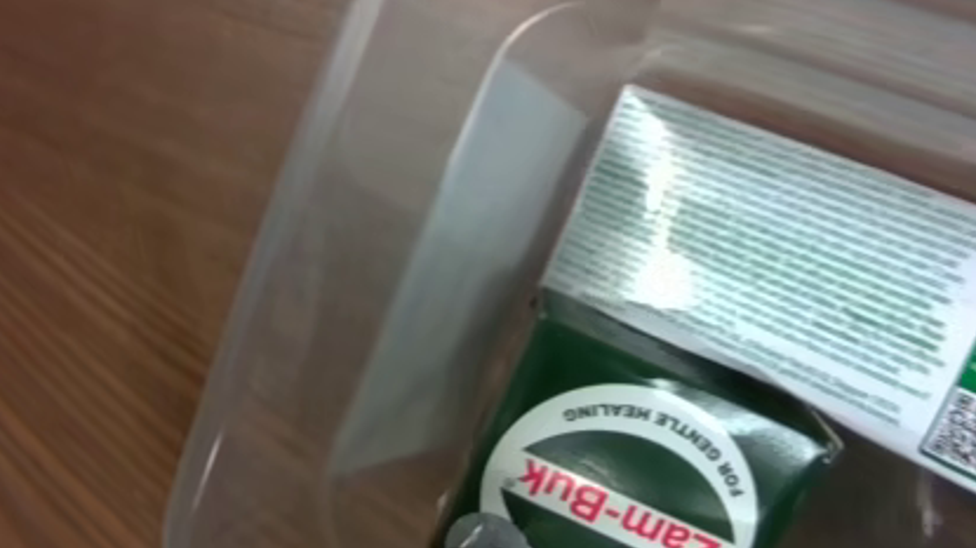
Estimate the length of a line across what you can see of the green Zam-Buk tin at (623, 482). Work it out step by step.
Physical size ≈ 6.4 cm
Endpoints: (490, 423), (769, 547)
Apparent size = √((769 - 490)² + (547 - 423)²) = 305 px
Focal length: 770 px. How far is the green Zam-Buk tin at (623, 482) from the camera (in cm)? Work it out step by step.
Depth = focal length · physical size / apparent size = 770 · 6.4 / 305 = 16.2 cm
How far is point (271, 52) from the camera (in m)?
0.25
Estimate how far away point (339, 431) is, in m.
0.24
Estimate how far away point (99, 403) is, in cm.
28.6
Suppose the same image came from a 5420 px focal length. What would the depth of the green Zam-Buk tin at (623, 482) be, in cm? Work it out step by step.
Depth = focal length · physical size / apparent size = 5420 · 6.4 / 305 = 113.7 cm
